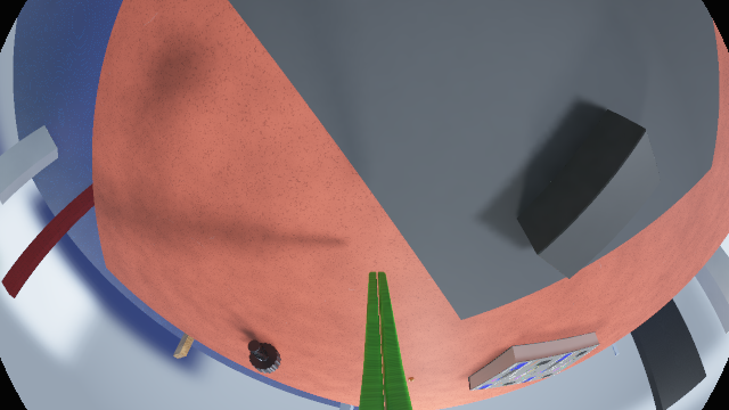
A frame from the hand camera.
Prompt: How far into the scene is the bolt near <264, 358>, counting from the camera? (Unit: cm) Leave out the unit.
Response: 29.3

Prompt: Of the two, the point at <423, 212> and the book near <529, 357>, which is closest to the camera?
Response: point at <423, 212>

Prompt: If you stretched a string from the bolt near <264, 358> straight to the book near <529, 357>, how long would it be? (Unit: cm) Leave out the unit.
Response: 39.2

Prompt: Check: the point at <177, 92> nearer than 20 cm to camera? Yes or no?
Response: yes

